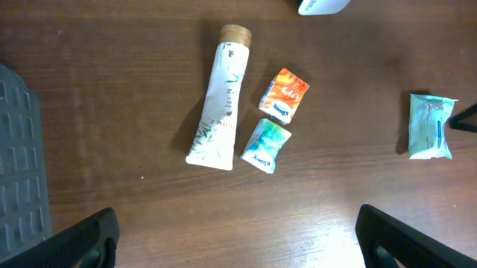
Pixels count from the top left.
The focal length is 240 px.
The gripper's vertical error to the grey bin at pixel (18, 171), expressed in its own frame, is 7.7 cm down.
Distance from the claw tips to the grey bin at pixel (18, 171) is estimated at 28.7 cm.
